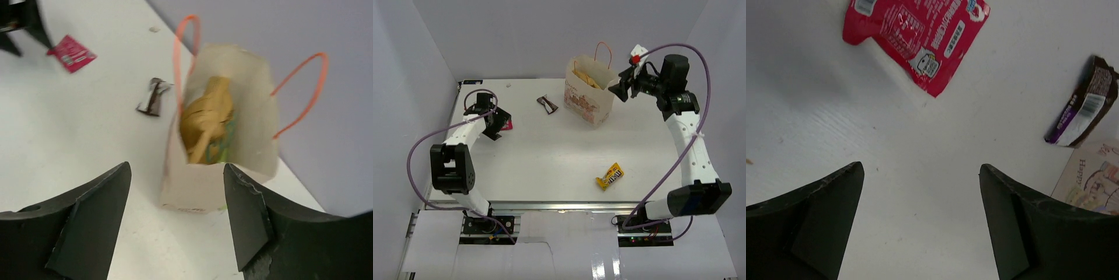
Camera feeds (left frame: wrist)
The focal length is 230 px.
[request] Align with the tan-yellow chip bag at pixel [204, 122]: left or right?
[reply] right
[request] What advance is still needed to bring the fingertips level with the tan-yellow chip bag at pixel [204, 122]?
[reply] 5.8 in
